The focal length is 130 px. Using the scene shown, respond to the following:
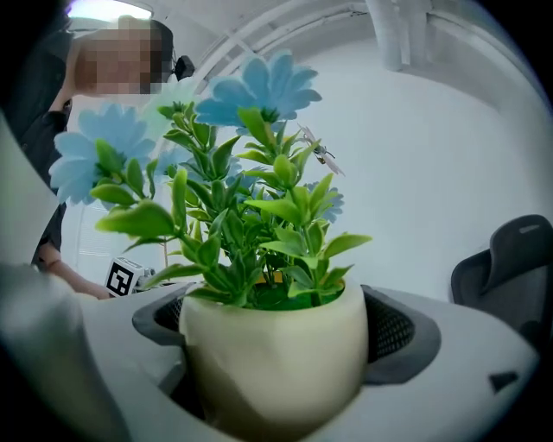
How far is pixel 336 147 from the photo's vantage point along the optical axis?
0.495 metres

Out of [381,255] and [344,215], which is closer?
[381,255]

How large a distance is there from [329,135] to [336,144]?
63 millimetres

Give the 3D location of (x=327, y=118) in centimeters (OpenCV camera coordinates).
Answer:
(24.5, -50.0, 52.6)

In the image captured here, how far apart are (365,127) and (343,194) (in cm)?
32.1

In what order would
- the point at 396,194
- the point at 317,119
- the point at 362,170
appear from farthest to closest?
the point at 317,119 → the point at 362,170 → the point at 396,194

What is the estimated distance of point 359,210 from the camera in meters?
0.427

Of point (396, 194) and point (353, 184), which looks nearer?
point (396, 194)

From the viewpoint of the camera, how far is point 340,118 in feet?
1.591

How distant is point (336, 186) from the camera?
48.7 centimetres

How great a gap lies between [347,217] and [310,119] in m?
0.547

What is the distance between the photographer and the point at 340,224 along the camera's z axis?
1.528 ft

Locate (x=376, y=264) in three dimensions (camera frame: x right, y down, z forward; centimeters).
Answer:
(33.8, 15.3, 37.1)

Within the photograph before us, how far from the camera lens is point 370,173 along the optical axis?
1.349ft

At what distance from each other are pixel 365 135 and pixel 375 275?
0.546m

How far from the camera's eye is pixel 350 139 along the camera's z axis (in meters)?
0.459

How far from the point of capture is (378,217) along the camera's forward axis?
0.387 meters

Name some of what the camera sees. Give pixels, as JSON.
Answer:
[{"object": "cream pot", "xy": [276, 380]}]
